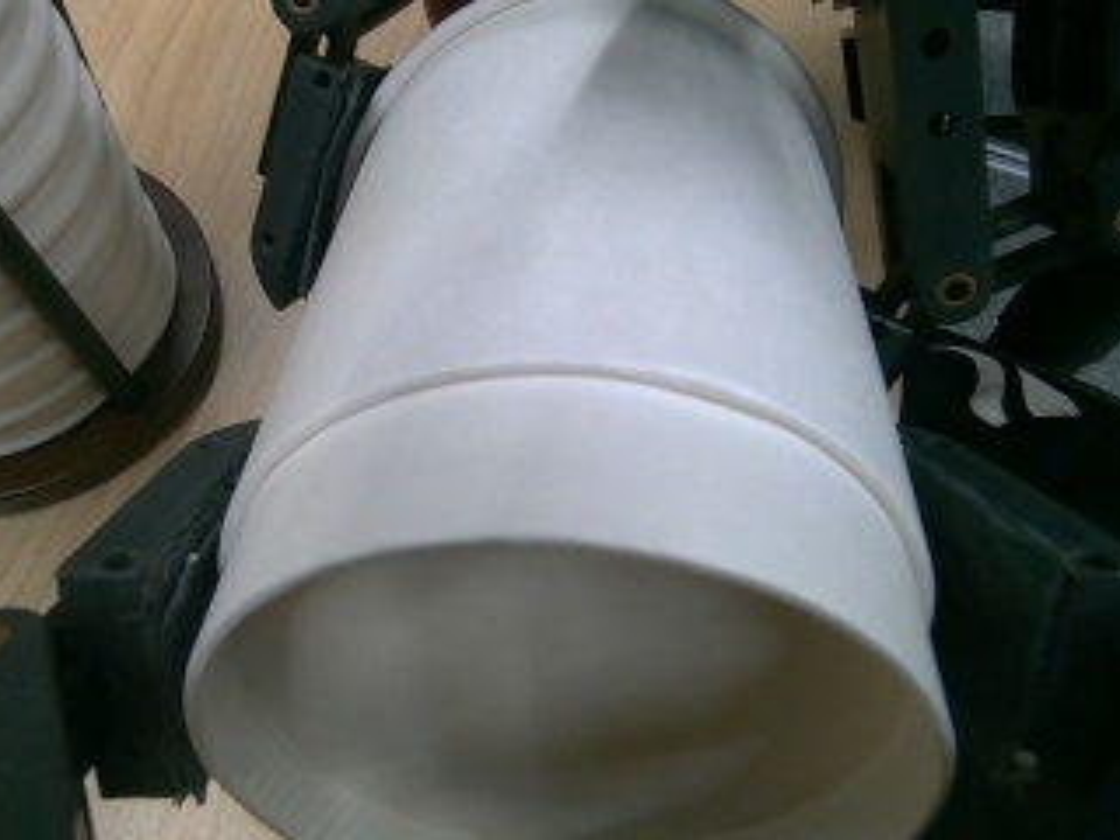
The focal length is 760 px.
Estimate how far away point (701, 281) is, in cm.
6.2
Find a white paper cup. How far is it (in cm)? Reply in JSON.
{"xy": [649, 404], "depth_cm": 5.5}
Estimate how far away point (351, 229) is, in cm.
8.3
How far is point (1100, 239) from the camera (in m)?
0.099
